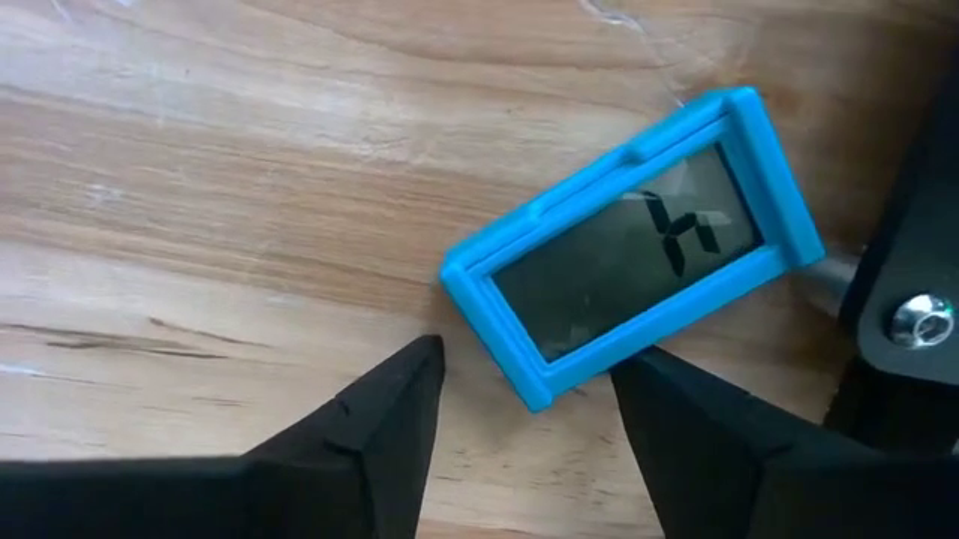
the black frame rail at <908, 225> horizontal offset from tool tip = right: 2.2 inches
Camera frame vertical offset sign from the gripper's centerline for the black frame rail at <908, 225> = up
